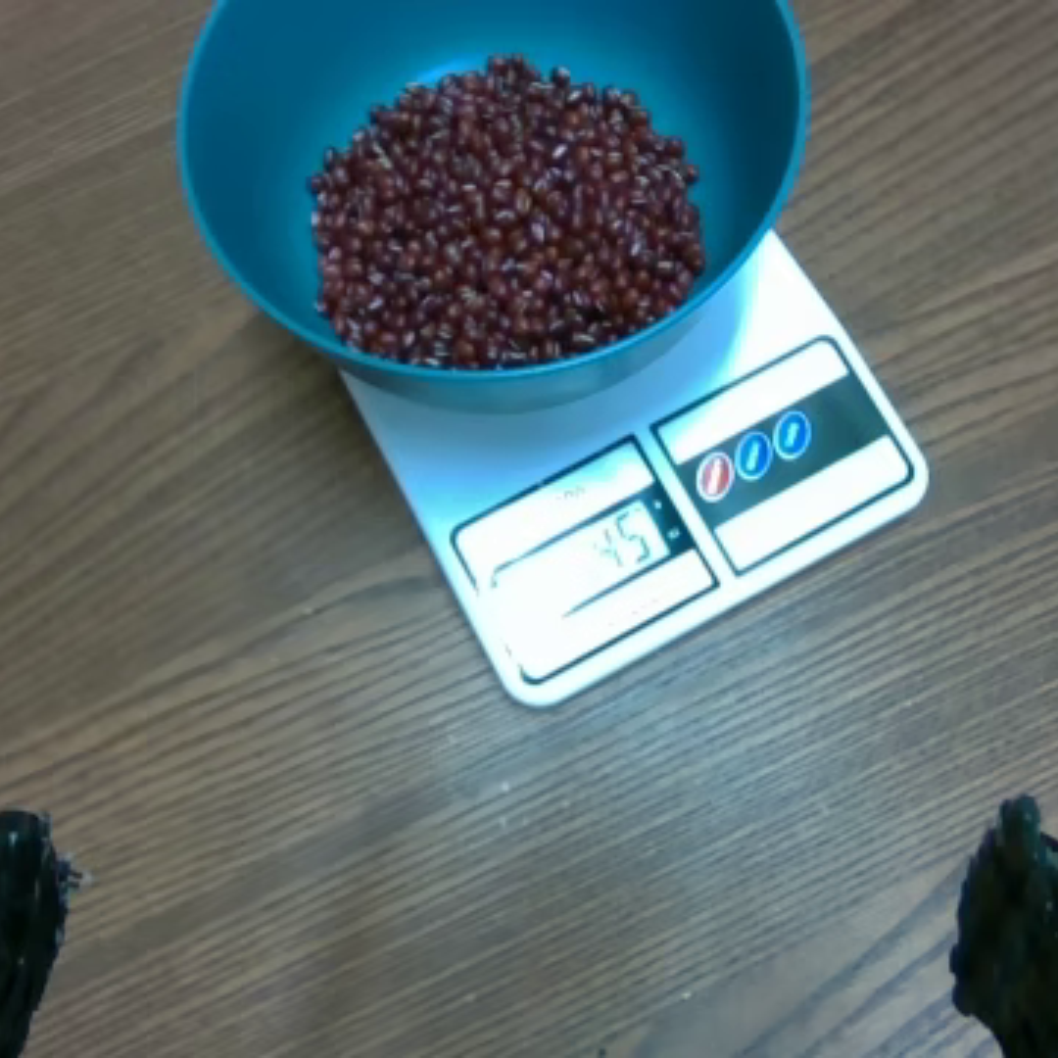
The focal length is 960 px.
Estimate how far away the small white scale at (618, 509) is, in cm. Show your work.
Actual size ≈ 15.2 cm
Opposite edges: (432, 552), (845, 333)
Apparent size = √((845 − 432)² + (552 − 333)²) = 467 px
Depth = focal length × actual size ÷ apparent size = 960 × 15.2 ÷ 467 = 31.2 cm
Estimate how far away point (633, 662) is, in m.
0.308
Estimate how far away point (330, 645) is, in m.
0.317
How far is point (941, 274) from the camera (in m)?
0.339
